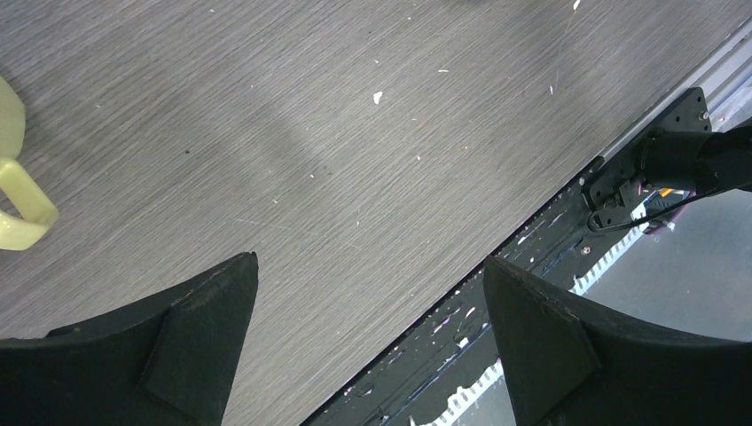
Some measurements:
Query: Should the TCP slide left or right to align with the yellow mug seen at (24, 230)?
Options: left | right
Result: left
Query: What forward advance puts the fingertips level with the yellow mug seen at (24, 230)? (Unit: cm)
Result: 1.8 cm.
